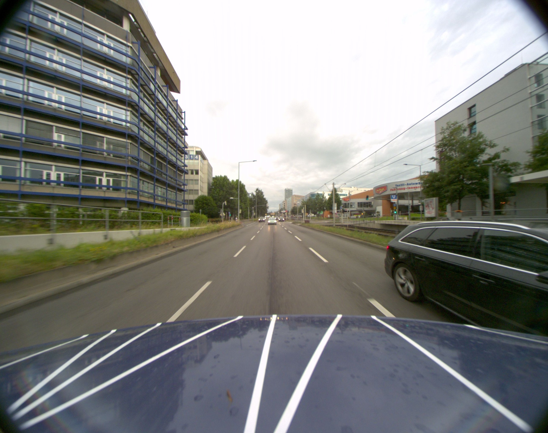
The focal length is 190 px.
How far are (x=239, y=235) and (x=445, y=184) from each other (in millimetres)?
30018

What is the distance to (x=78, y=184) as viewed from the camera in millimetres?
19015

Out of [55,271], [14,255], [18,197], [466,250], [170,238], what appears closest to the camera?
[466,250]

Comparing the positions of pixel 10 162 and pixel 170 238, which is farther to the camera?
pixel 10 162

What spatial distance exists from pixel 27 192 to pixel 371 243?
89.1ft

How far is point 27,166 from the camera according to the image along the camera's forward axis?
17584 mm

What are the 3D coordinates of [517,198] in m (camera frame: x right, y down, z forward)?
(35.67, -2.95, 28.26)

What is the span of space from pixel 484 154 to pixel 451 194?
12.5m

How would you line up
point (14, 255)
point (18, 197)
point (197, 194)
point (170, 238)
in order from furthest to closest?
point (197, 194) → point (18, 197) → point (170, 238) → point (14, 255)

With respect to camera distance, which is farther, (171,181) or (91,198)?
(171,181)

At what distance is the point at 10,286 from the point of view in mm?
3925

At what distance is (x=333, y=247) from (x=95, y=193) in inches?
975

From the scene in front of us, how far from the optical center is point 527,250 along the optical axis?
2.82 meters

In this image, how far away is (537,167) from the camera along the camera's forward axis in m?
19.3

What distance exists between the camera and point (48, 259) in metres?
5.16

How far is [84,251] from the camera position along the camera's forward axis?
641 cm

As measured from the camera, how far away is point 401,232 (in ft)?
12.4

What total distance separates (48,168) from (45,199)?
346 cm

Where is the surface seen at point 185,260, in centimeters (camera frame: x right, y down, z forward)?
(-375, 175, 805)

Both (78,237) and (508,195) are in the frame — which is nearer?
(78,237)

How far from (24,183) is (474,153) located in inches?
1957

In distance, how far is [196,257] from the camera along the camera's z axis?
8535 millimetres

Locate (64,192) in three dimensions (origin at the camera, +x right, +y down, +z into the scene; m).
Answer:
(-20.72, -2.53, 18.94)
